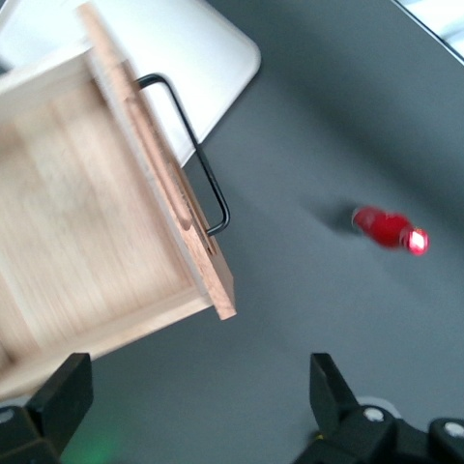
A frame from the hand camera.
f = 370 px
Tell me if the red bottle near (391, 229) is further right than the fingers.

yep

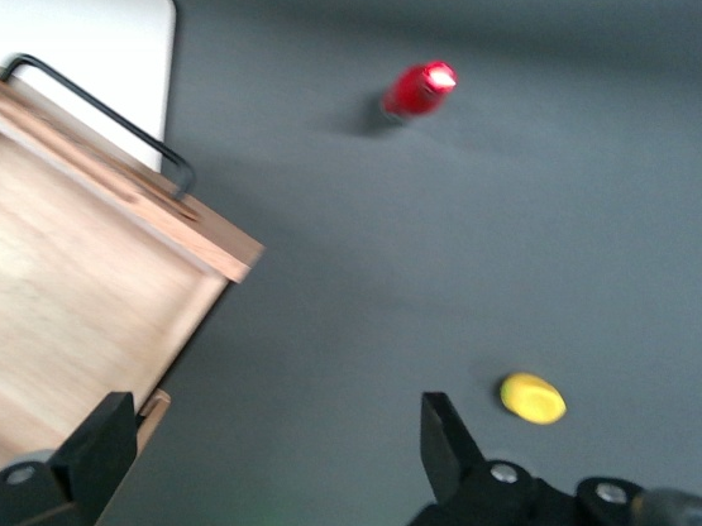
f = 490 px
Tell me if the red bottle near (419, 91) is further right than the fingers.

yep

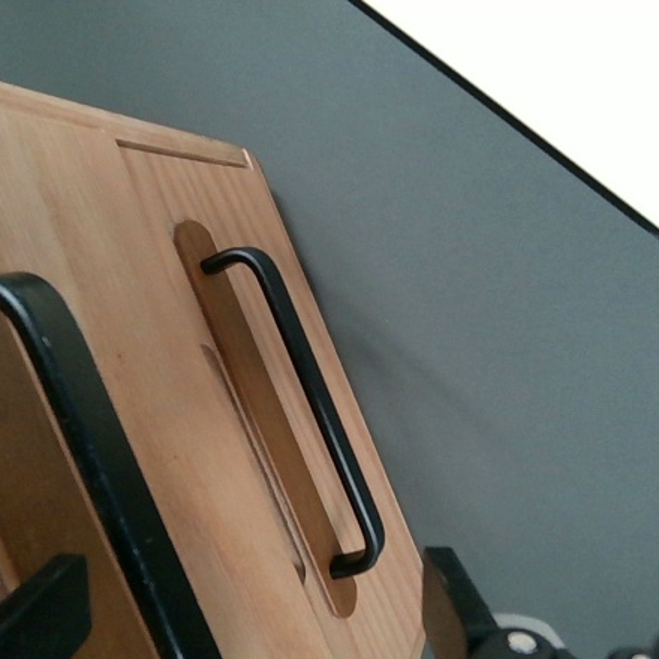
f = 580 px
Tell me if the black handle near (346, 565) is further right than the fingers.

yep

